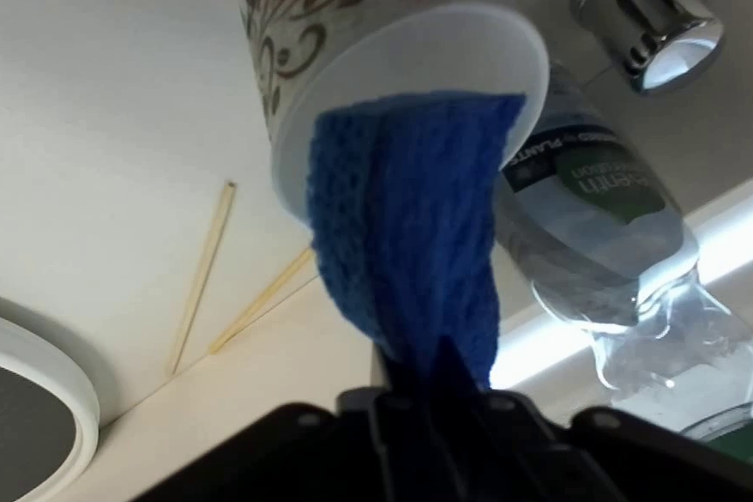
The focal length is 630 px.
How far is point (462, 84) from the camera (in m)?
0.174
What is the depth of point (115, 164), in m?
0.315
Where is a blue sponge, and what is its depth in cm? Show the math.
Location: (405, 155)
Edge pixels: (391, 357), (420, 95)
Span in the image = sqrt((420 - 391)^2 + (357 - 95)^2) = 264 px
Real span ≈ 6.0 cm
Distance = focal length * real span / span in the image = 630 * 6.0 / 264 = 14.3 cm
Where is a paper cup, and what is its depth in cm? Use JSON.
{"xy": [344, 52], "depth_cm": 15.8}
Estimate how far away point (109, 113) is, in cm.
28.8
